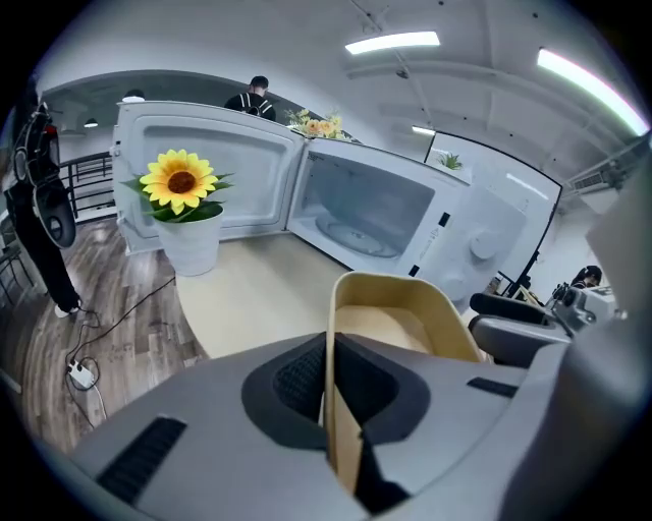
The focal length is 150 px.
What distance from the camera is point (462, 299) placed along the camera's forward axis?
0.637 feet

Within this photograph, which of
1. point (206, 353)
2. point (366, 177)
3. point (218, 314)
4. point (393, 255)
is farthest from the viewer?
point (366, 177)

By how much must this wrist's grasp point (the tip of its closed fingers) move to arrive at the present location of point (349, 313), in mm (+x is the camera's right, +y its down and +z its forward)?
(14, 1, 40)

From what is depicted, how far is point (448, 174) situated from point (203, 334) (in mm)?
403

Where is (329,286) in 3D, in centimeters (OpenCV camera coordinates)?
(0.2, 4.9, 28.7)

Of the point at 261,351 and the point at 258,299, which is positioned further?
the point at 258,299

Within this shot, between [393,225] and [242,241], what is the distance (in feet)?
1.405

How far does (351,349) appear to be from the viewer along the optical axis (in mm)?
81

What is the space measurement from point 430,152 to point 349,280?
1.671 metres

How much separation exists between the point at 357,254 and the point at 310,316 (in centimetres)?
17.1

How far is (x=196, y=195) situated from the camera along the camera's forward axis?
138 mm

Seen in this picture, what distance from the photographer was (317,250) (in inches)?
15.28

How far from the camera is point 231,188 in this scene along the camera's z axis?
0.824 feet

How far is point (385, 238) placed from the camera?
18.67 inches

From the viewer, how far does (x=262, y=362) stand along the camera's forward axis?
61mm

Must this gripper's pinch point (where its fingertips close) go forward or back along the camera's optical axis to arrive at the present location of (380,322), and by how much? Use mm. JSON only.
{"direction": "forward", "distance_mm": 36}

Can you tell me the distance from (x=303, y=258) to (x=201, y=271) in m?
0.199

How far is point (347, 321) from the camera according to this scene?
145 millimetres

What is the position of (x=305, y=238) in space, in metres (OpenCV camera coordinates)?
(-0.059, -0.055, 0.379)

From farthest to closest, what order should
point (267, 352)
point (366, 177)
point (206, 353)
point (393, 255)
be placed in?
point (366, 177) → point (393, 255) → point (206, 353) → point (267, 352)

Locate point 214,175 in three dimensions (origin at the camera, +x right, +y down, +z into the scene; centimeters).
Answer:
(-20.1, -15.1, 21.4)

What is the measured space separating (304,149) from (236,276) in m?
0.307

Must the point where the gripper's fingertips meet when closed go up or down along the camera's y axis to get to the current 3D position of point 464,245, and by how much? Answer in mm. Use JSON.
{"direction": "up", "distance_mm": 75}

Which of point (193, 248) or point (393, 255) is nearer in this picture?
point (193, 248)

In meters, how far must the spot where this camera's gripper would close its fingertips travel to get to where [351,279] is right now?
0.050

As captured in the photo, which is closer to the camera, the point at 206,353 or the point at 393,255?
the point at 206,353

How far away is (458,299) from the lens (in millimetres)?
196
